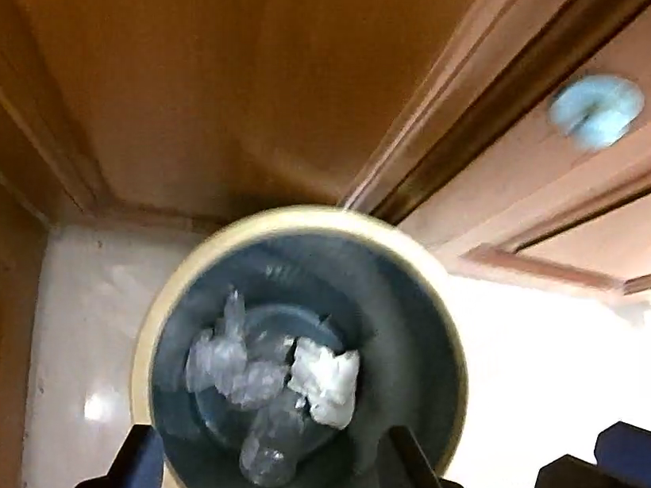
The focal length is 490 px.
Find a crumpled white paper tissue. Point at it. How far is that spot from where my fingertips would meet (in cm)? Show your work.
Where the fingertips would meet: pixel (262, 443), depth ≈ 13.1 cm
Crumpled white paper tissue: pixel (328, 382), depth ≈ 47.9 cm
Forward = object depth - fingertip depth = 47.9 - 13.1 = 34.8 cm
Right of the fingertips ≈ 6.4 cm
Down from the fingertips ≈ 3.2 cm
Straight-line distance = sqrt(forward^2 + right^2 + down^2) = sqrt(34.8^2 + 6.4^2 + 3.2^2) = 35.5 cm
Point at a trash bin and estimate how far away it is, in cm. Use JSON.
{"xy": [457, 365], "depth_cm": 33.1}
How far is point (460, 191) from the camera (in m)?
0.269
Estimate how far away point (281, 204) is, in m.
0.367
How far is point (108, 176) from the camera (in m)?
0.345
